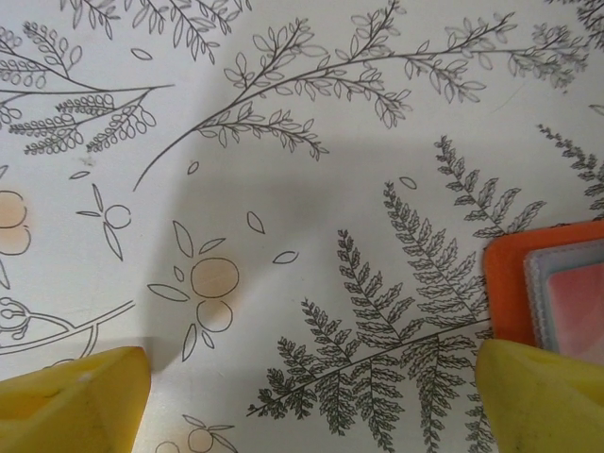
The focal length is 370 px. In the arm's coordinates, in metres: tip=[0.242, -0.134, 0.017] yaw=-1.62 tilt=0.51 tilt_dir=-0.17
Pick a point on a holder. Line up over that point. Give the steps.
Holder: at (505, 284)
Where the gripper would land: (310, 356)
Error right in the image: about 0.051 m
Error up in the image: about 0.019 m
Image right, in the arm's axes = (cos(yaw), sin(yaw)) = (cos(-1.62), sin(-1.62)) = (-0.049, -0.999)
Image up, in the arm's axes = (-sin(yaw), cos(yaw)) = (0.999, -0.049)
Move = error right * image right + error up * image up = 0.051 * (-0.049, -0.999) + 0.019 * (0.999, -0.049) = (0.016, -0.052) m
Goal = tip + move = (0.242, -0.134) + (0.016, -0.052) = (0.258, -0.186) m
Length of the move = sqrt(0.016^2 + (-0.052)^2) = 0.054 m
Lined up to begin with (within 0.02 m)? 0.054 >= 0.02, so no
